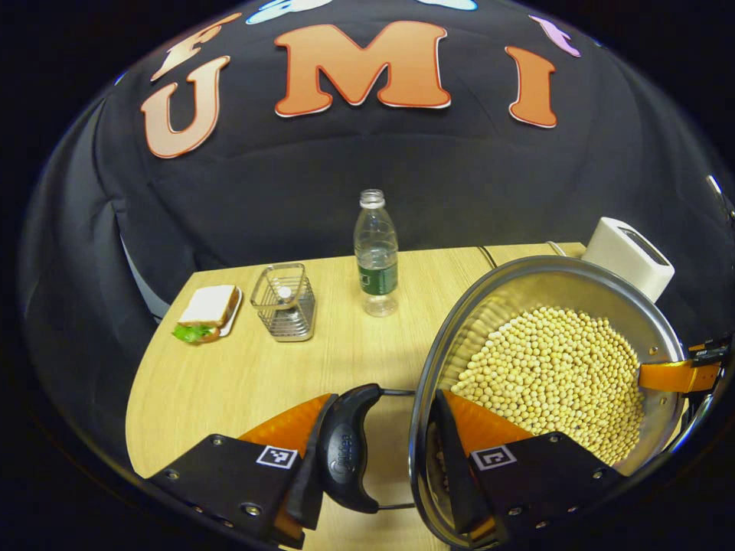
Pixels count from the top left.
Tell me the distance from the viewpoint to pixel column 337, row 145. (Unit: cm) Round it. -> It's 42 cm away.
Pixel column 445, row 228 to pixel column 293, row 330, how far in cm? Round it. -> It's about 42 cm.
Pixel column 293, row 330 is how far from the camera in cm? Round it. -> Approximately 35 cm.
